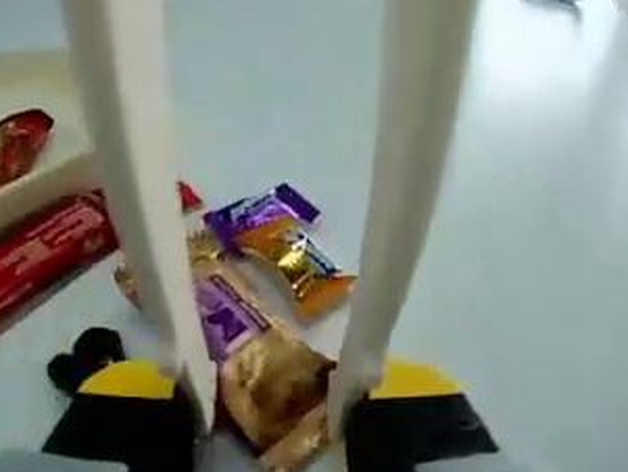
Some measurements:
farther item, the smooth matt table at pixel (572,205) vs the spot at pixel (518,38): spot at pixel (518,38)
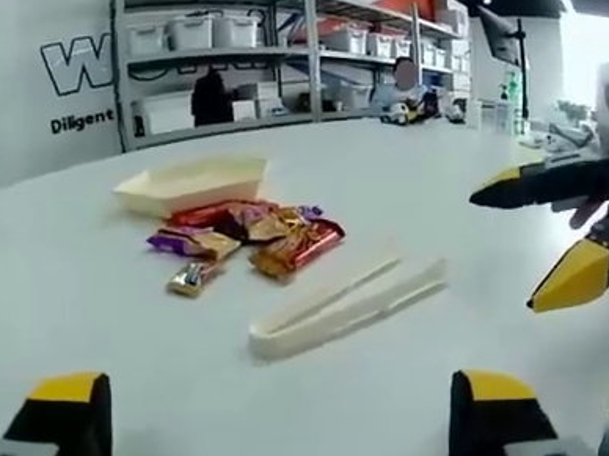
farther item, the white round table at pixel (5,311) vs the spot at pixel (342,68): spot at pixel (342,68)
